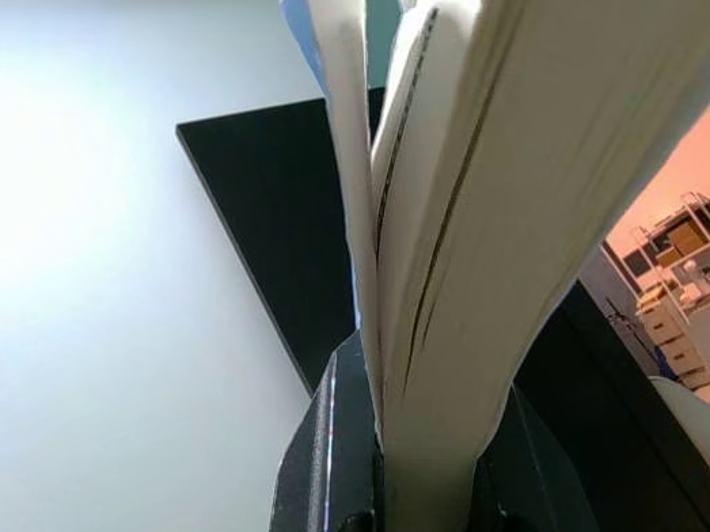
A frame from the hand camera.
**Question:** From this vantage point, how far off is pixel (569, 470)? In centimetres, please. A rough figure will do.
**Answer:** Approximately 7 cm.

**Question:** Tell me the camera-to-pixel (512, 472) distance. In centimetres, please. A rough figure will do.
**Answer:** Approximately 7 cm.

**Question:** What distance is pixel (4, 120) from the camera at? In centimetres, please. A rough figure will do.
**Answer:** Approximately 86 cm.

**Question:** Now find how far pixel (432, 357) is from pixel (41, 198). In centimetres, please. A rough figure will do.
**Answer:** Approximately 91 cm.

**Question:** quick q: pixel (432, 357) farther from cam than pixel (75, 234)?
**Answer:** Nope.

